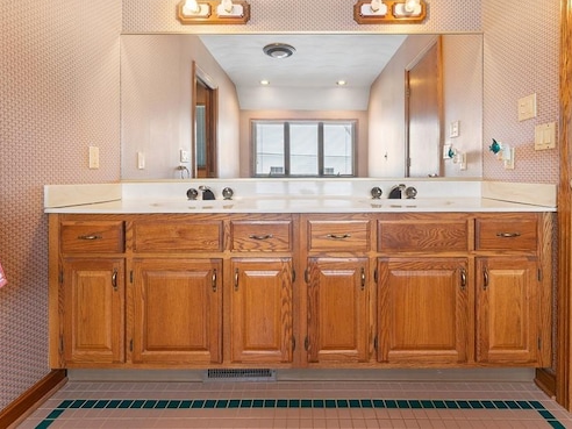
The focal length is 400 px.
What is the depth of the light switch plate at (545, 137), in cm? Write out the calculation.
Edges: (545, 123), (545, 149)
Real size ≈ 11.9 cm
Apparent size = 149 − 123 = 26 px
Depth = focal length × real size / apparent size = 400 × 11.9 / 26 = 183.1 cm
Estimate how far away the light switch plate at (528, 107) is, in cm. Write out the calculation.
Edges: (527, 95), (527, 119)
Real size ≈ 11.8 cm
Apparent size = 119 − 95 = 24 px
Depth = focal length × real size / apparent size = 400 × 11.8 / 24 = 196.7 cm
